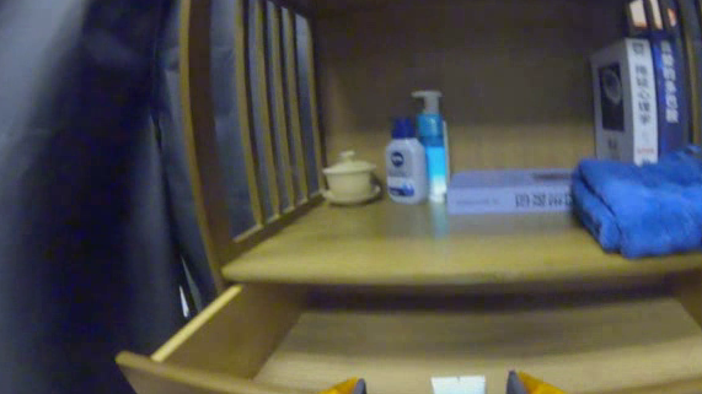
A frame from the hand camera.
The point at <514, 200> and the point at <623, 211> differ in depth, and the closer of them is the point at <623, 211>.
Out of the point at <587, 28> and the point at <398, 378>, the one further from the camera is the point at <587, 28>.
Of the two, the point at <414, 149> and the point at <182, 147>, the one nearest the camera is the point at <414, 149>.
